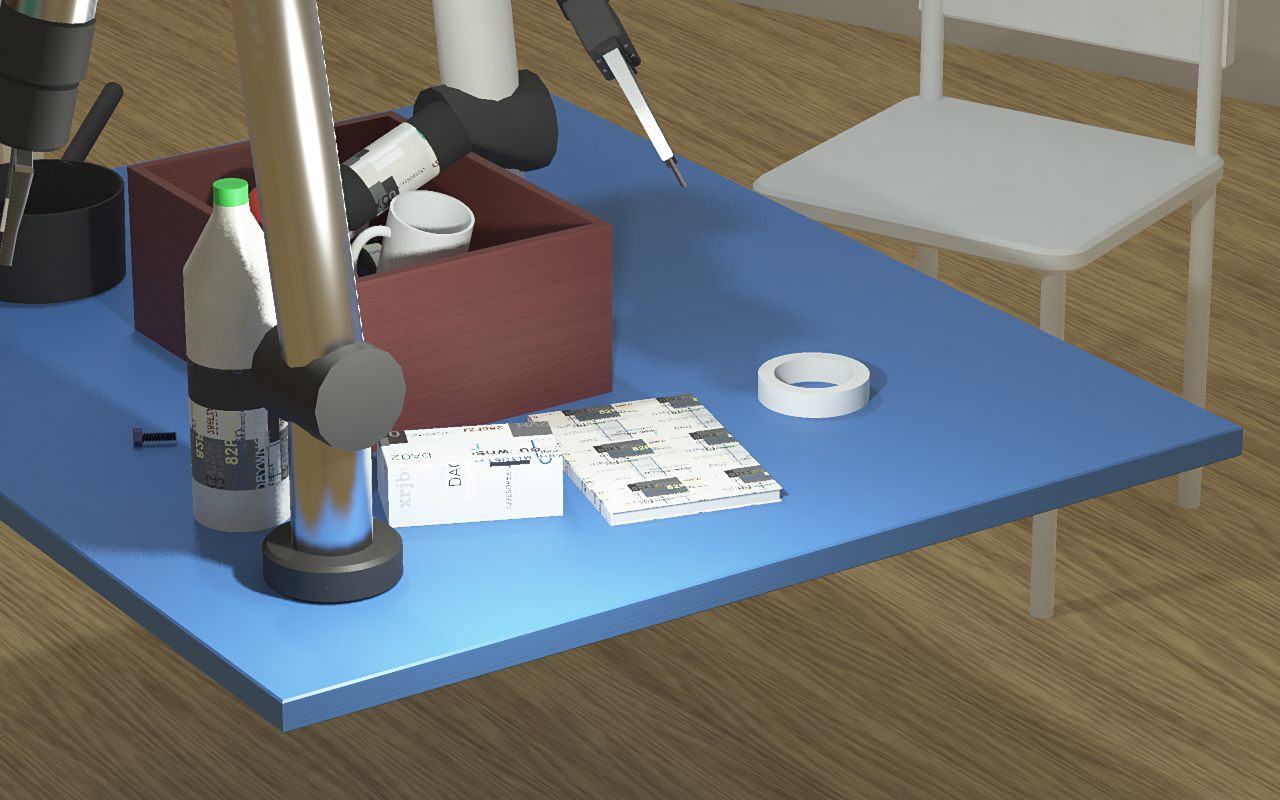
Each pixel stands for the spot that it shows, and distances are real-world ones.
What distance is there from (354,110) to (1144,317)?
1.440 m

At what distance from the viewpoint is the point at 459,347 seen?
4118mm

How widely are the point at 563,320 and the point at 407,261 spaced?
161mm

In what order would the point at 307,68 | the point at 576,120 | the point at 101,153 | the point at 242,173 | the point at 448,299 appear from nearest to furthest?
1. the point at 307,68
2. the point at 448,299
3. the point at 242,173
4. the point at 576,120
5. the point at 101,153

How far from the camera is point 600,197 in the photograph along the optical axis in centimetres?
474.2

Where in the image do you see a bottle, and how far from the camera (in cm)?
(402, 161), 422.9 cm

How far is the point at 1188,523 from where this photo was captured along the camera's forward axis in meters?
5.456

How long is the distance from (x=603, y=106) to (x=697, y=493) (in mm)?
3004

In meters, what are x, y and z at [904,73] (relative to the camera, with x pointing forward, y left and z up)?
(7.084, -0.421, 0.520)

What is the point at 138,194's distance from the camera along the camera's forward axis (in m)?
4.317

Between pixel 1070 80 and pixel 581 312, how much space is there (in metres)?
2.989

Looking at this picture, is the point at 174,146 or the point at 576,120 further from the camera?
the point at 174,146

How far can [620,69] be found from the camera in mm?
4203

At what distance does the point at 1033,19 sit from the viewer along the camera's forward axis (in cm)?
540.8

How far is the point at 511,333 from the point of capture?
4147 millimetres

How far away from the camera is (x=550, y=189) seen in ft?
15.634

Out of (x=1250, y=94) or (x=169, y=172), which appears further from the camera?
(x=1250, y=94)

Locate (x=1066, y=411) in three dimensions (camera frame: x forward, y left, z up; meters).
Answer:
(4.191, -0.402, -0.011)
